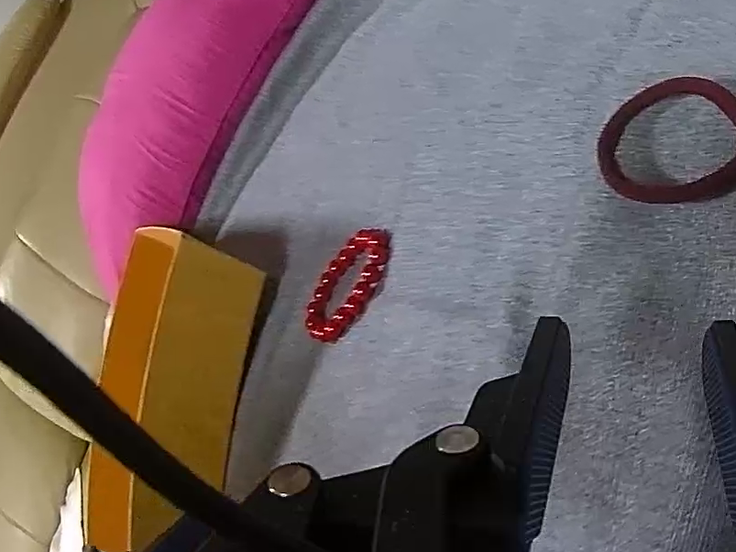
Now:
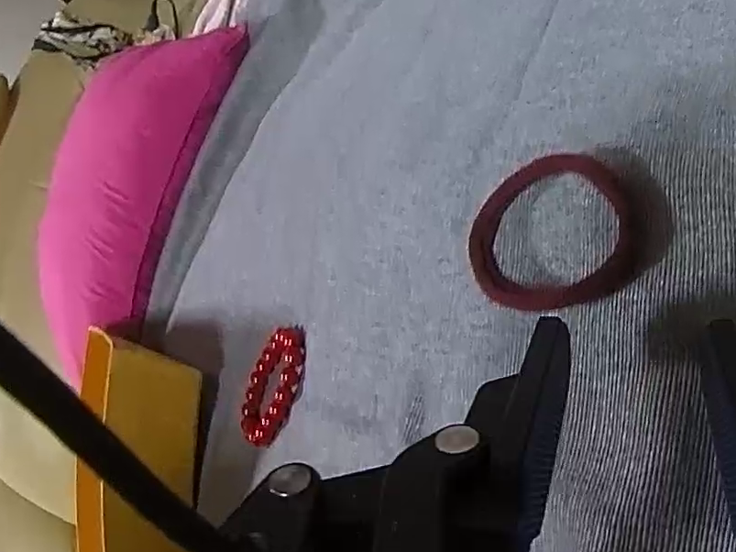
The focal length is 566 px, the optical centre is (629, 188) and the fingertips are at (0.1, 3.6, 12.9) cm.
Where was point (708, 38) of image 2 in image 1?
out of view
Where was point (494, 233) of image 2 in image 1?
[618, 140]
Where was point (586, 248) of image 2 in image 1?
[704, 156]
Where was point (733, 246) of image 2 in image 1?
out of view
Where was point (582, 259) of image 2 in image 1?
[699, 164]
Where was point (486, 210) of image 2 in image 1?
[614, 119]
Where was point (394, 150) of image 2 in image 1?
[505, 74]
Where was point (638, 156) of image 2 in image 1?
out of view
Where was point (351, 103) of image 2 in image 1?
[449, 33]
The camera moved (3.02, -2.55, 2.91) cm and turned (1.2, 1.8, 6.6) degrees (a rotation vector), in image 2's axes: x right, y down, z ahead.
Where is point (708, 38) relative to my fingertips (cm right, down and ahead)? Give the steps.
In image 1: out of view, so can't triangulate
Estimated depth ≈ 17.7 cm
Right of the camera = (x − centre x) × depth / focal length = (708 − 629) × 17.7 / 566 = 2.5 cm
Down from the camera = (y − centre y) × depth / focal length = (38 − 188) × 17.7 / 566 = -4.7 cm
Offset = (right, down, depth) − fingertips = (2.5, -4.7, 17.7) − (0.1, 3.6, 12.9) = (2.4, -8.3, 4.8) cm
If I closed now, would that point be between the fingertips? no
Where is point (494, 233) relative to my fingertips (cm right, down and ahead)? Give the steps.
In image 1: (618, 140)
Lens distortion: small
With the camera's turn undone = (618, 140) rotated by (-1.2, -1.8, -6.6) degrees = (596, 154)
Shift in x = 596 − 494 = 102 px
Pixels from centre = 596 − 629 = -33 px
Depth = (focal length × move right − pixels from centre × move ahead) / shift = (566 × 3.02 − (-33) × 2.91) / 102 = (1709.32 − (-96.03)) / 102 = 1805.35 / 102 = 17.7 cm
Right of the camera = (x − centre x) × depth / focal length = (494 − 629) × 17.7 / 566 = -4.2 cm
Down from the camera = (y − centre y) × depth / focal length = (233 − 188) × 17.7 / 566 = 1.4 cm
Offset = (right, down, depth) − fingertips = (-4.2, 1.4, 17.7) − (0.1, 3.6, 12.9) = (-4.3, -2.2, 4.8) cm
If I closed now, would that point be between the fingertips? no
